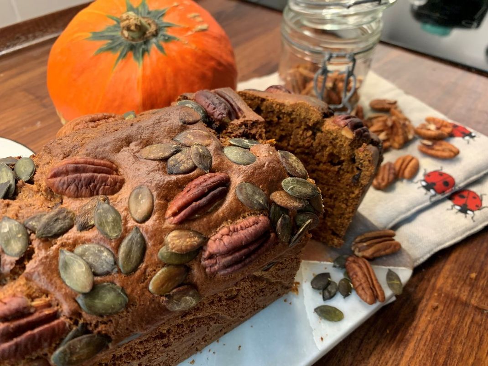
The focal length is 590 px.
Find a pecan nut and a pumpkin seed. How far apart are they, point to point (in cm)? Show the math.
Pecan nut: at (85, 178), depth ≈ 23.6 cm
Pumpkin seed: at (103, 299), depth ≈ 22.4 cm
Gap in the image plane ≈ 4.8 cm
Depth gap = 23.6 − 22.4 = 1.2 cm
Total distance = √(gap in the image plane² + depth gap²) = √(4.8² + 1.2²) = 4.9 cm
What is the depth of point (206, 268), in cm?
23.6
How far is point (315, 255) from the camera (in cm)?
32.6
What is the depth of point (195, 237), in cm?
23.3
